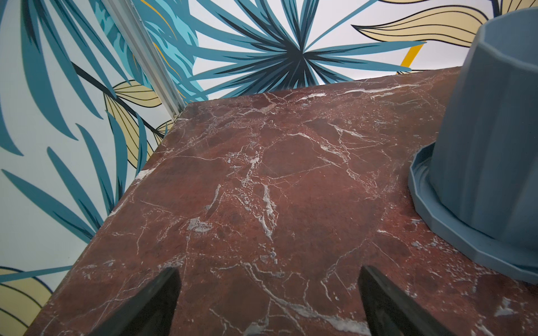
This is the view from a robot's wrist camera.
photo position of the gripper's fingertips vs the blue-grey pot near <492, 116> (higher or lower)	Lower.
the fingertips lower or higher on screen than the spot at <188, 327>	Higher.
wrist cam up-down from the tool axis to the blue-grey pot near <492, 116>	Up: 6.3 cm.
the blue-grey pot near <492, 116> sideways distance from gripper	Right: 13.0 cm.
